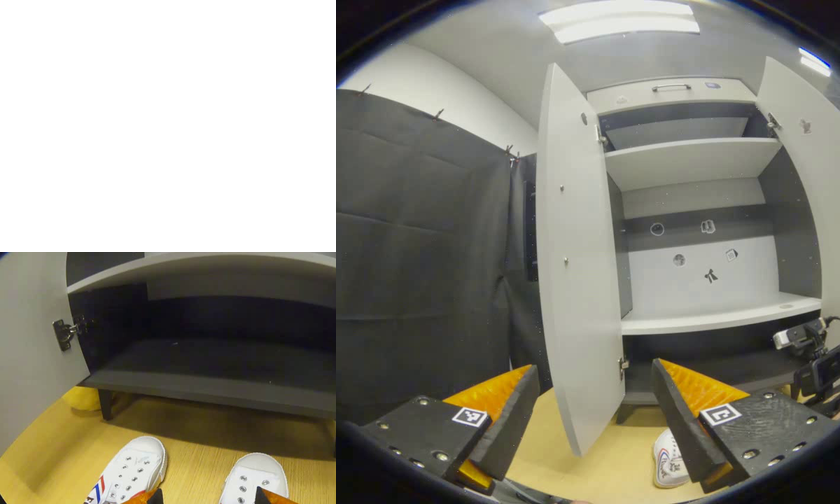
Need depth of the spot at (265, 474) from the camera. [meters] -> Around 0.185 m
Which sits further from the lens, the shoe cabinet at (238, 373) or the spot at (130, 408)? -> The spot at (130, 408)
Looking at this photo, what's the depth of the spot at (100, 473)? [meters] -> Around 0.264 m
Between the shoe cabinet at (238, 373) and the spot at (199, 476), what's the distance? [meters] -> Around 0.182 m
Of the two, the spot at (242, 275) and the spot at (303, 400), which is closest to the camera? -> The spot at (303, 400)
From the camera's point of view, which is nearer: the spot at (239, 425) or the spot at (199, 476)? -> The spot at (199, 476)
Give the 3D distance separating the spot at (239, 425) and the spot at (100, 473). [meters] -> Around 0.265 m
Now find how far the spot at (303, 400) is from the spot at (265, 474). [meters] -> Around 0.119 m
